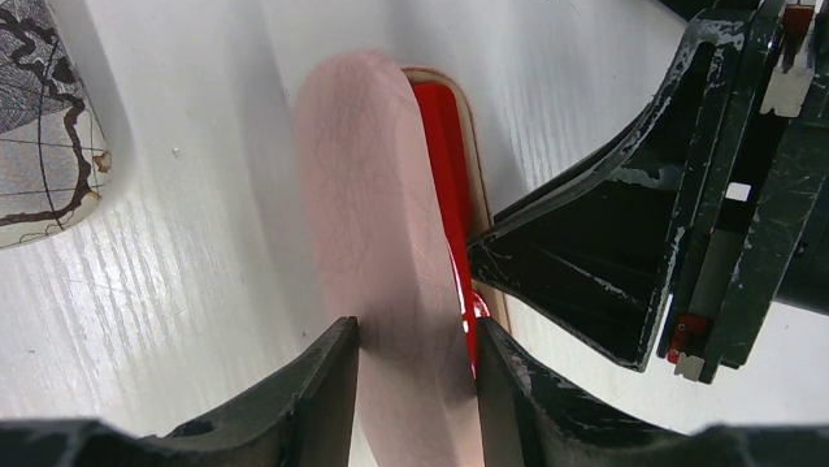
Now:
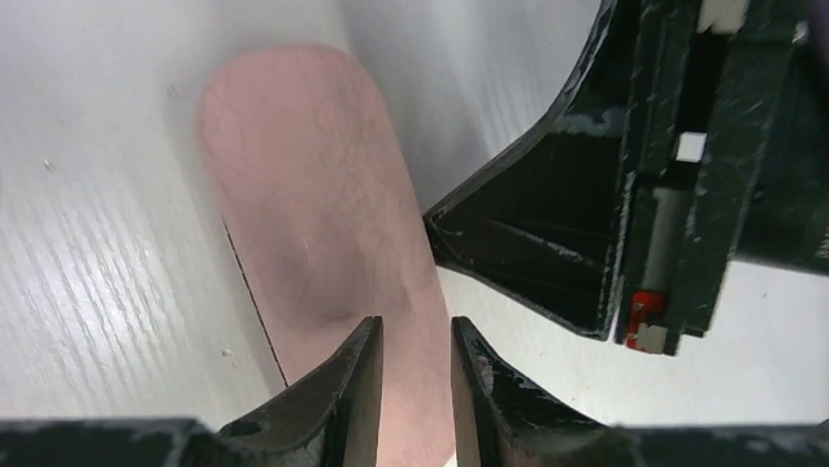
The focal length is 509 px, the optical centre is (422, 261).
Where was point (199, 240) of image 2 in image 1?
[295, 230]
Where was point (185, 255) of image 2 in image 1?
[281, 243]
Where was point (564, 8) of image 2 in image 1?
[631, 46]
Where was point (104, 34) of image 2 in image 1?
[235, 40]
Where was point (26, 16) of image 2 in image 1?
[174, 21]
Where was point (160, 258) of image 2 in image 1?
[260, 243]
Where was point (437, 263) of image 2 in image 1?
moved
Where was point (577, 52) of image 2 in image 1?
[638, 87]
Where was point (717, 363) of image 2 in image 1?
[738, 386]
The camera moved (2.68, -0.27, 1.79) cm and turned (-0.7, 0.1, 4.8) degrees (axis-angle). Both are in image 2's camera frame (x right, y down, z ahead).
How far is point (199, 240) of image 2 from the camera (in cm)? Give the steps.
Match in image 1: (295, 230)
Lens distortion: small
Corrected for the turn = (295, 230) rotated by (0.7, -0.1, -4.8) degrees = (292, 235)
Shift in x = 292 - 199 = 93 px
Pixels from centre = 292 - 422 = -130 px
Depth = (focal length * move right - pixels from centre * move ahead) / shift = (509 * 2.68 - (-130) * 1.79) / 93 = (1364.12 - (-232.7)) / 93 = 1596.82 / 93 = 17.2 cm
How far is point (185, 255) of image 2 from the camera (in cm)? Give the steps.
Match in image 1: (281, 243)
Lens distortion: small
Corrected for the turn = (281, 243) rotated by (0.7, -0.1, -4.8) degrees = (279, 249)
Shift in x = 279 - 185 = 94 px
Pixels from centre = 279 - 422 = -143 px
Depth = (focal length * move right - pixels from centre * move ahead) / shift = (509 * 2.68 - (-143) * 1.79) / 94 = (1364.12 - (-255.97)) / 94 = 1620.09 / 94 = 17.2 cm
